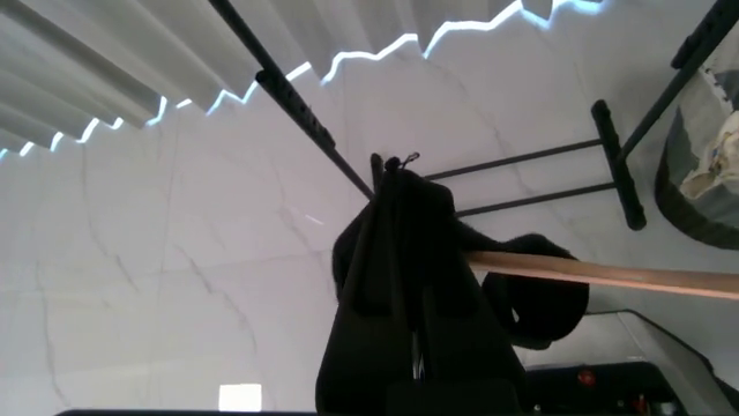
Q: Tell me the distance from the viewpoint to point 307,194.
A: 1.35 metres
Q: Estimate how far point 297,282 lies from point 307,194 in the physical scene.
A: 0.31 metres
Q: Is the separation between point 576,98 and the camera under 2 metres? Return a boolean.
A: True
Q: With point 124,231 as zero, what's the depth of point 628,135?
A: -0.44 metres
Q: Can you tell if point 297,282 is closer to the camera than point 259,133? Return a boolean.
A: True
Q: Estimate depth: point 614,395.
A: 0.74 metres
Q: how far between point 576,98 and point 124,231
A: 1.77 metres
